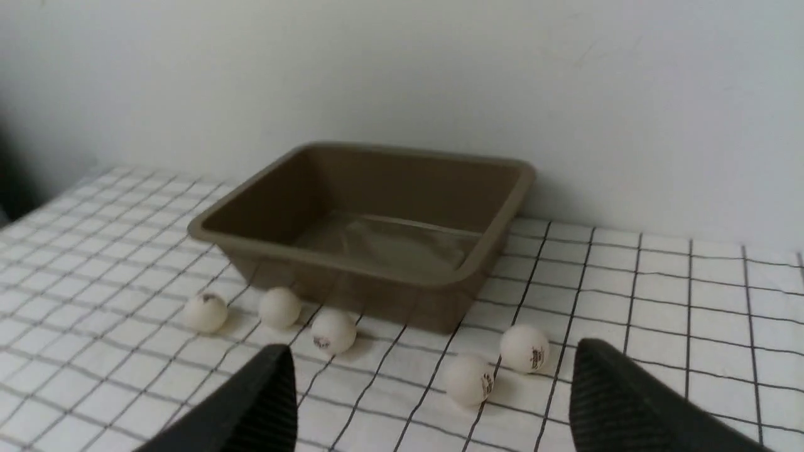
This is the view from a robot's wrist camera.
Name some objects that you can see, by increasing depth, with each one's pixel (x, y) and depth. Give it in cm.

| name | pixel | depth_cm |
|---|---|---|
| white ball | [468, 380] | 45.0 |
| white ball | [525, 349] | 46.7 |
| white ball | [333, 332] | 51.3 |
| white ball | [279, 307] | 55.8 |
| white ball | [206, 312] | 56.6 |
| brown plastic bin | [411, 237] | 68.2 |

